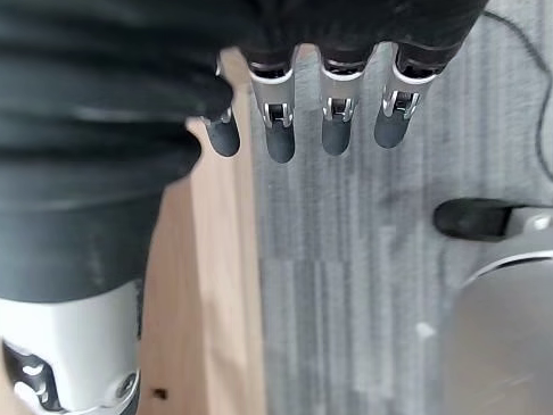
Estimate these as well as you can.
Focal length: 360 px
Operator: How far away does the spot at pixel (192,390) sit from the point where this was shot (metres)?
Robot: 0.767 m
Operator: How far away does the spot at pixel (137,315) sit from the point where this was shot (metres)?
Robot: 0.077 m
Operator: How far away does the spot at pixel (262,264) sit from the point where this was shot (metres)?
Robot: 0.769 m
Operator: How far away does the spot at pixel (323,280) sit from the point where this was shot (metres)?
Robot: 0.700 m
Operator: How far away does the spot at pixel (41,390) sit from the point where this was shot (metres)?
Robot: 0.067 m
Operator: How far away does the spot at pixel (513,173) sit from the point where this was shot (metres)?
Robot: 0.555 m
